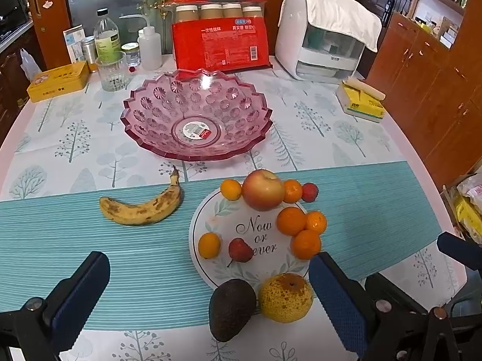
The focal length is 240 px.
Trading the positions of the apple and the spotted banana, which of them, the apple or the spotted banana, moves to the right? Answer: the spotted banana
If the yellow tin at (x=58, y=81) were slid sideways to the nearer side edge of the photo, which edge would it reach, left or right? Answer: left
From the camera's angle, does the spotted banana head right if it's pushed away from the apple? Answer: no
